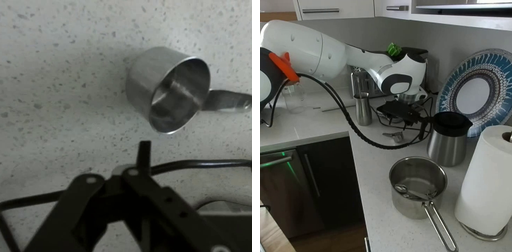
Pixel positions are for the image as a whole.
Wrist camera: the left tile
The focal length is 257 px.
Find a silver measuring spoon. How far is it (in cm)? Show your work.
Position in the image: (143, 81)
Edge pixels: (158, 132), (206, 64)
Span in the image = sqrt((206 - 158)^2 + (132 - 64)^2) = 83 px
True span ≈ 5.8 cm
Distance from the camera = focal length * true span / span in the image = 257 * 5.8 / 83 = 18.0 cm
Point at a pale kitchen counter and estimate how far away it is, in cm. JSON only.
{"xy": [44, 62], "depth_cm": 16.9}
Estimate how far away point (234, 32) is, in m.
0.194
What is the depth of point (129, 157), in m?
0.227
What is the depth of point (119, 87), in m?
0.191
